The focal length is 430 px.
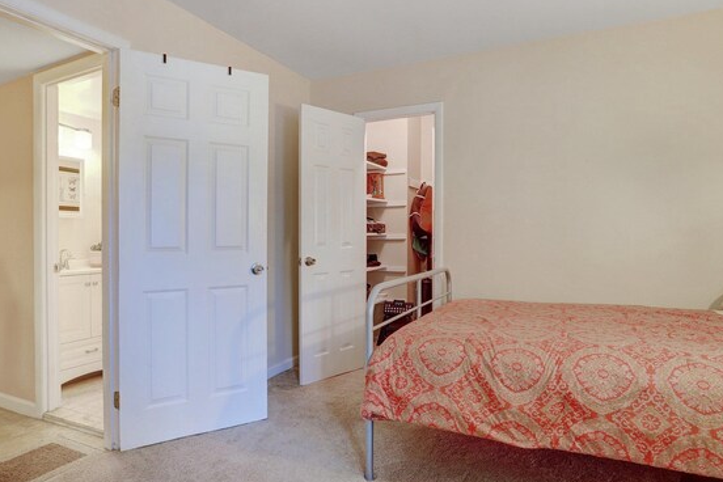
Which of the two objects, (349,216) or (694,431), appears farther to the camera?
(349,216)

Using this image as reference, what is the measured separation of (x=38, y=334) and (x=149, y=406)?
3.45 ft

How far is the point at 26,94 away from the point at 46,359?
166 centimetres

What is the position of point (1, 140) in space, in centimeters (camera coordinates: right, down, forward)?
(-236, -66, 289)

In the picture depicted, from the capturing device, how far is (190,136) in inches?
91.7

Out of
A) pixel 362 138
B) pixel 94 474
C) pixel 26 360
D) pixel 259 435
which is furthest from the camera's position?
pixel 362 138

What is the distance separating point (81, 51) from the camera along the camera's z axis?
2.56 metres

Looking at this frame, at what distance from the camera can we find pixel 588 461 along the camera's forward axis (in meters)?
1.96

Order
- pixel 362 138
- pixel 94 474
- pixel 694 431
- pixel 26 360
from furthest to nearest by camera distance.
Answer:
pixel 362 138, pixel 26 360, pixel 94 474, pixel 694 431

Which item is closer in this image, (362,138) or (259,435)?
(259,435)

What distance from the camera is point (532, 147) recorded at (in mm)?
2990

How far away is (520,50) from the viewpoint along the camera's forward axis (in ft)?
9.91

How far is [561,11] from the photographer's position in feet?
8.38

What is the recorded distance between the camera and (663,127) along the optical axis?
263 centimetres

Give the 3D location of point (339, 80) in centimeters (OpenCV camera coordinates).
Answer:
(-18, -137, 369)

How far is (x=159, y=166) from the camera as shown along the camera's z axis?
2257mm

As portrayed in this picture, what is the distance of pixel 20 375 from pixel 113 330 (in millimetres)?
1154

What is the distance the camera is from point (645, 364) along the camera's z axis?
141 cm

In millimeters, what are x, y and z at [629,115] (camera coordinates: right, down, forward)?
(1728, -805, 2717)

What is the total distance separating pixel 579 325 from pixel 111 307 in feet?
7.54

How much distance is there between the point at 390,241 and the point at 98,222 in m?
2.75

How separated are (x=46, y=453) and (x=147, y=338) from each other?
76 centimetres

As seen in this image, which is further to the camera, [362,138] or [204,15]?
[362,138]
